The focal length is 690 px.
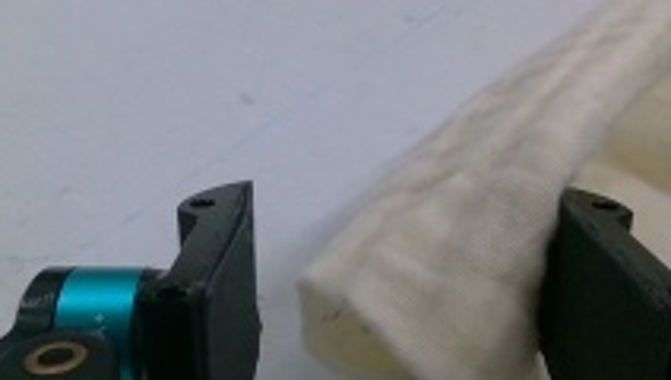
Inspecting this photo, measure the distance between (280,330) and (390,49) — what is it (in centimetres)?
10.5

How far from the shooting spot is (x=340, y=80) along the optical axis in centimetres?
22.1

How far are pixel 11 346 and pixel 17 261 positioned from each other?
0.122 m

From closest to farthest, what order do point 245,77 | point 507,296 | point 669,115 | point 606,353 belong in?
point 606,353 < point 507,296 < point 669,115 < point 245,77

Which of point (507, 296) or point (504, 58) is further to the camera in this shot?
point (504, 58)

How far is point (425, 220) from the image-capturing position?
0.114 m

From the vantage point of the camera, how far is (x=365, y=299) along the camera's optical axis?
0.108 meters

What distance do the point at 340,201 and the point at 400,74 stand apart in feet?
0.174

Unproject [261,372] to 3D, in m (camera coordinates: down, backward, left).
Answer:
(0.045, -0.169, 0.018)

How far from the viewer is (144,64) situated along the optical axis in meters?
0.218

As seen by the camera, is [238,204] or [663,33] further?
[663,33]

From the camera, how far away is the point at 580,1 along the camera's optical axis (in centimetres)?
25.1

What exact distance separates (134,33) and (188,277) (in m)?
0.168

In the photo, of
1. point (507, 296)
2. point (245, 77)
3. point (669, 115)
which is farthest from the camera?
point (245, 77)

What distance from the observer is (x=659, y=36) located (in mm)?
169

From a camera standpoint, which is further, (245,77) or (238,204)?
(245,77)

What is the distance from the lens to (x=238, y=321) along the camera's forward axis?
3.55 inches

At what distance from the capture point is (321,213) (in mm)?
194

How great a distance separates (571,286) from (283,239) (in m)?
0.106

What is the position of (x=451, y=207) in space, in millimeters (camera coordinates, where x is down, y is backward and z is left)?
(3, -114, -19)

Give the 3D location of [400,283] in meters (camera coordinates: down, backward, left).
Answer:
(0.015, -0.108, -0.010)

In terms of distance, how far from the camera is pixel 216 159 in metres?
0.202
